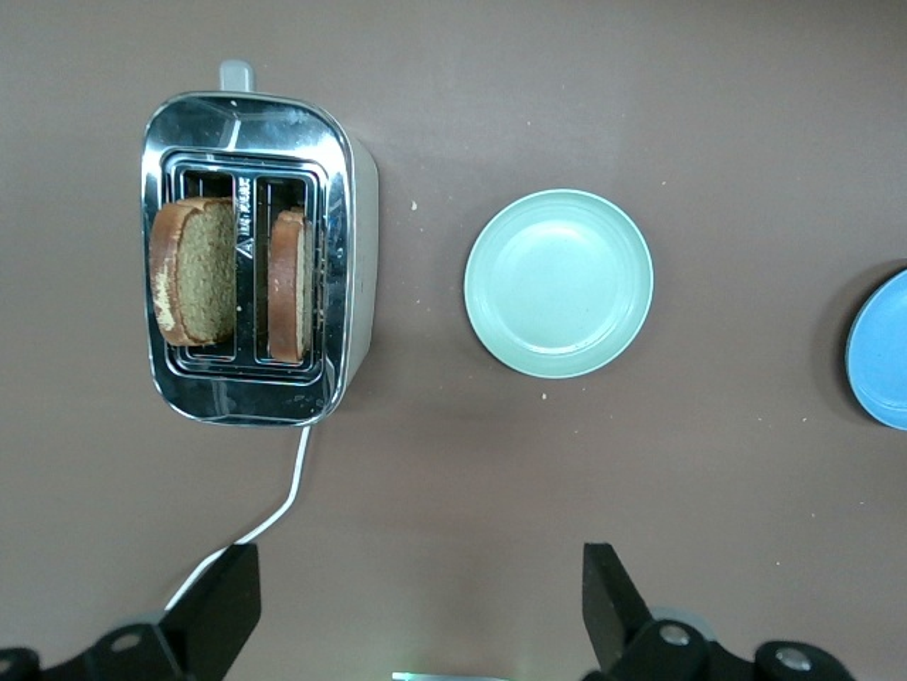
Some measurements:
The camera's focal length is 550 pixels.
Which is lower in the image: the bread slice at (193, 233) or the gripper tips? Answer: The gripper tips
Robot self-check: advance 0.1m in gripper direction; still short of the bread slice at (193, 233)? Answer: Yes
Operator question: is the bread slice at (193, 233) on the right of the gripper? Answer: No
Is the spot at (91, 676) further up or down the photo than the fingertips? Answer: Down
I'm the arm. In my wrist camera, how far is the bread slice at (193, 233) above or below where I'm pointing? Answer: Up 0.121m
